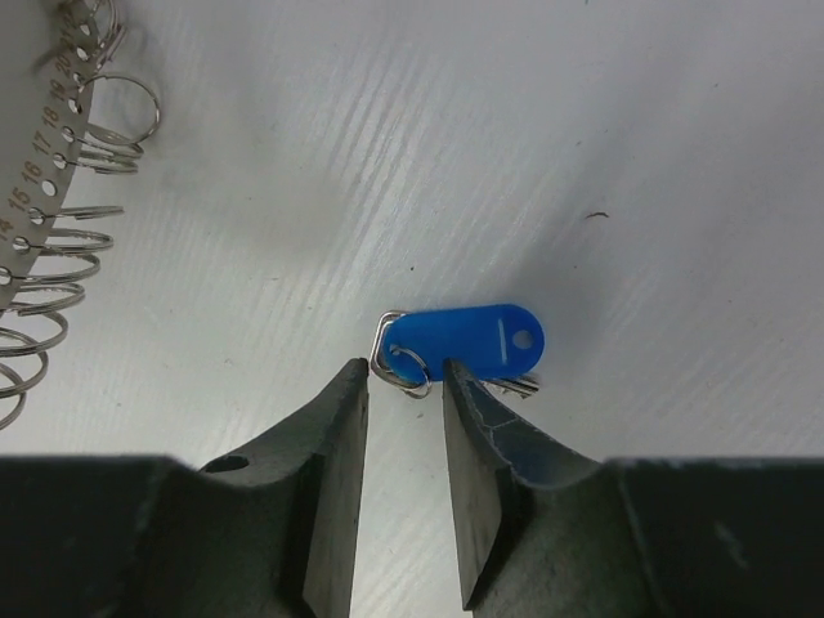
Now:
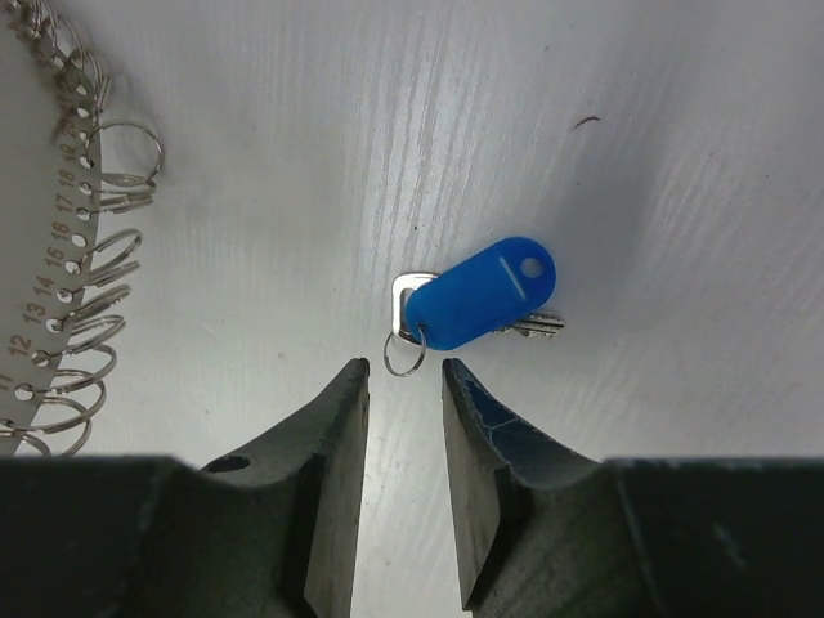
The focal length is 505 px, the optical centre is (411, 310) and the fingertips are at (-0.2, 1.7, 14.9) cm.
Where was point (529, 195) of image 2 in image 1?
[531, 266]
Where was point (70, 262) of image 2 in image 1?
[34, 209]
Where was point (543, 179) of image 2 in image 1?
[547, 256]
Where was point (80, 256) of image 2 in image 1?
[46, 207]
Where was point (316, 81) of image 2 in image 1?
[352, 104]
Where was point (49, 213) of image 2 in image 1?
[25, 150]
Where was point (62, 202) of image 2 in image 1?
[40, 142]
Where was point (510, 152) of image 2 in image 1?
[522, 222]
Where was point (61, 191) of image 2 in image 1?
[41, 129]
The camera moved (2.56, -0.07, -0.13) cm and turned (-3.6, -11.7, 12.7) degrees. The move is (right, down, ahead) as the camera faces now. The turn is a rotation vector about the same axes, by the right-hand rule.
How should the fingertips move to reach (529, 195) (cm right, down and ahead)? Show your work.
Match in image 1: (531, 266)
Lens distortion: small
Corrected for the turn = (531, 266) rotated by (3.6, 11.7, -12.7) degrees = (630, 190)
Disparity in x = 630 - 529 = 101 px
Pixels from centre = 630 - 411 = 219 px
Depth = (focal length × move right - pixels from centre × move ahead) / disparity = (505 × 2.56 - 219 × (-0.13)) / 101 = (1292.8 - (-28.47)) / 101 = 1321.27 / 101 = 13.1 cm
Right of the camera = (x - centre x) × depth / focal length = (529 - 411) × 13.1 / 505 = 3.1 cm
Down from the camera = (y - centre y) × depth / focal length = (195 - 310) × 13.1 / 505 = -3.0 cm
From the fingertips = (right, down, depth) - fingertips = (3.1, -3.0, 13.1) - (-0.2, 1.7, 14.9) = (3.3, -4.7, -1.8) cm
Would closing now pinch that exact spot? no
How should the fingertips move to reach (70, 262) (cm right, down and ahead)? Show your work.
Match in image 1: (34, 209)
Lens distortion: small
Corrected for the turn = (34, 209) rotated by (3.6, 11.7, -12.7) degrees = (158, 256)
Disparity in x = 158 - 70 = 88 px
Pixels from centre = 158 - 411 = -253 px
Depth = (focal length × move right - pixels from centre × move ahead) / disparity = (505 × 2.56 - (-253) × (-0.13)) / 88 = (1292.8 - 32.89) / 88 = 1259.91 / 88 = 14.3 cm
Right of the camera = (x - centre x) × depth / focal length = (70 - 411) × 14.3 / 505 = -9.7 cm
Down from the camera = (y - centre y) × depth / focal length = (262 - 310) × 14.3 / 505 = -1.4 cm
From the fingertips = (right, down, depth) - fingertips = (-9.7, -1.4, 14.3) - (-0.2, 1.7, 14.9) = (-9.5, -3.1, -0.6) cm
Would closing now pinch that exact spot? no
